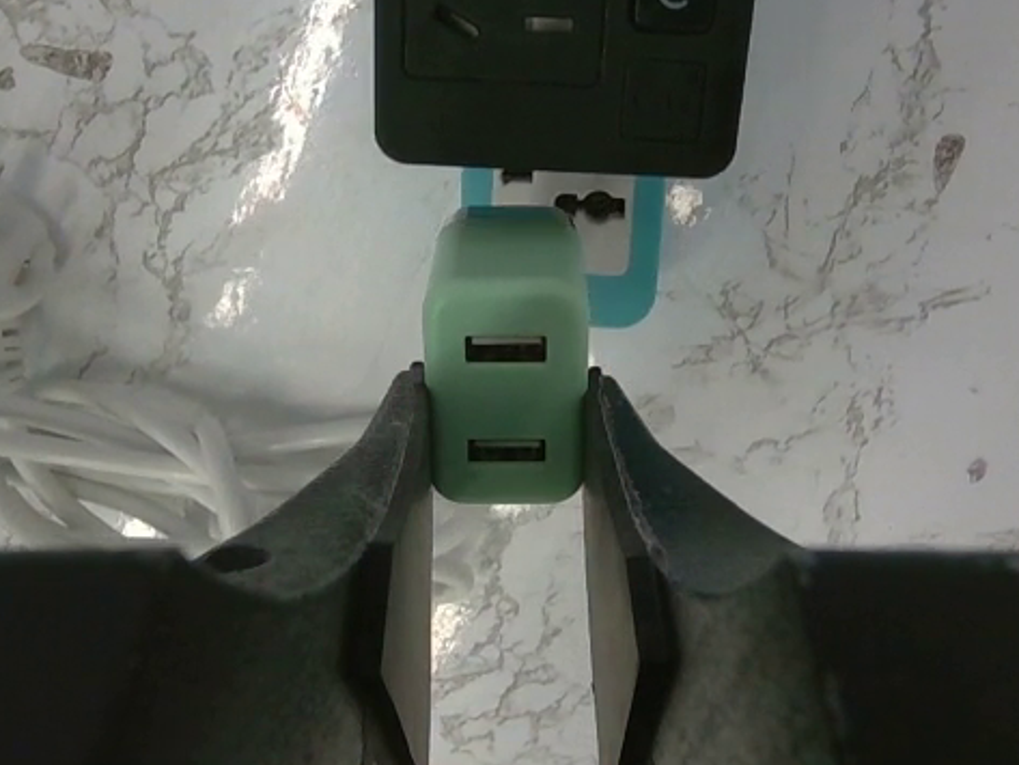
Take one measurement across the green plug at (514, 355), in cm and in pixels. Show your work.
Actual size ≈ 2.5 cm
Edge pixels: (425, 355), (587, 355)
Apparent size = 587 − 425 = 162 px
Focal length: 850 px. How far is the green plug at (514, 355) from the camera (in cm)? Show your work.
Distance = focal length × actual size / apparent size = 850 × 2.5 / 162 = 13.1 cm
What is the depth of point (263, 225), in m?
0.243
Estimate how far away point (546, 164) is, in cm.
13.7
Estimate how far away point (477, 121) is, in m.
0.136
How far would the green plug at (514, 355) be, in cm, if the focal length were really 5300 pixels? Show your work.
Distance = focal length × actual size / apparent size = 5300 × 2.5 / 162 = 81.8 cm
